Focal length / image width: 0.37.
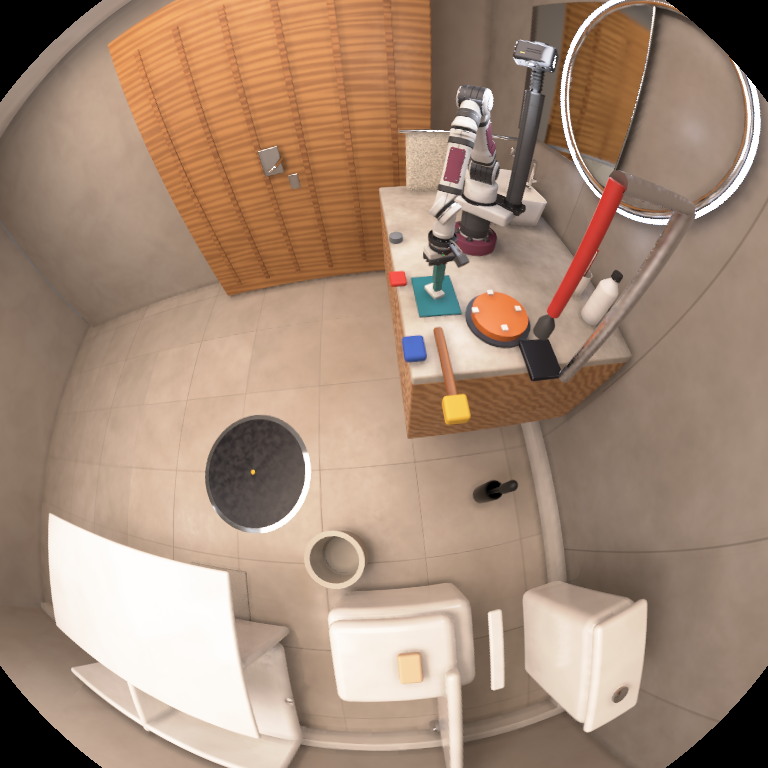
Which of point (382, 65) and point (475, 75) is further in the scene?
point (475, 75)

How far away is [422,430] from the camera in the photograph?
41.07 inches

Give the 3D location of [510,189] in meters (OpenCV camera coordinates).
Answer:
(0.379, -0.583, 0.665)

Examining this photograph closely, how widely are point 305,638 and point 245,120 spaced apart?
2.705m

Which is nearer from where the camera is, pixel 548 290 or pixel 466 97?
pixel 466 97

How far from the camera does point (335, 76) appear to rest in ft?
2.636

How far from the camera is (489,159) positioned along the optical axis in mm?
566

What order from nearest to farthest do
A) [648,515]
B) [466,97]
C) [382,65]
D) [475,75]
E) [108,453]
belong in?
1. [466,97]
2. [648,515]
3. [382,65]
4. [475,75]
5. [108,453]

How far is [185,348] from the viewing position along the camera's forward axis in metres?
1.894

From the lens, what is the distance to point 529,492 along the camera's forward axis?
1.313 meters

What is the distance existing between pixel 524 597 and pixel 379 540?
2.425ft

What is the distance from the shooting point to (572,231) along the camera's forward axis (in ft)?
2.762

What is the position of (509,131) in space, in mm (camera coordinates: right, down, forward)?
(663, -1334, 994)

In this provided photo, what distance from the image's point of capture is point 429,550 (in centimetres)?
122.6

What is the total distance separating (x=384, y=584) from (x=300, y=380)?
1239 millimetres

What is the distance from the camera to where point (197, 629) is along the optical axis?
0.622 m

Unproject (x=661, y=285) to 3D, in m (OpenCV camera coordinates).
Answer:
(0.767, -0.272, 0.494)

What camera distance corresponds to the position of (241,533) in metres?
1.284

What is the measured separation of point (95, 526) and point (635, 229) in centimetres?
346.9

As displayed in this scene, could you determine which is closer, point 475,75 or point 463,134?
point 463,134

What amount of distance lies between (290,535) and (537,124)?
1.897 meters

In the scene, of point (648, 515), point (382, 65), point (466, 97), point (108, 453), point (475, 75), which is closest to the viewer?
point (466, 97)

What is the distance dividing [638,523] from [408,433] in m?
0.924
